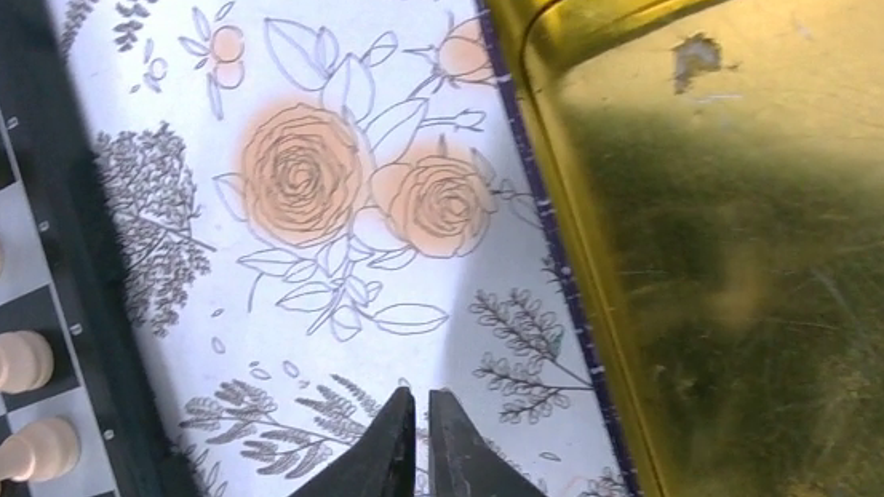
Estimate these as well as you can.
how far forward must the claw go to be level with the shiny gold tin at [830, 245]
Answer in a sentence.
The forward distance from the fingertips along the approach axis to the shiny gold tin at [830, 245] is 27 millimeters.
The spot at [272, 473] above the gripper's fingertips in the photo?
No.
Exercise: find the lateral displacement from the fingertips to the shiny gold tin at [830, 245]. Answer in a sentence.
Measured left/right from the fingertips, the shiny gold tin at [830, 245] sits 89 millimeters right.
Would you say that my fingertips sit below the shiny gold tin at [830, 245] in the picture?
Yes.
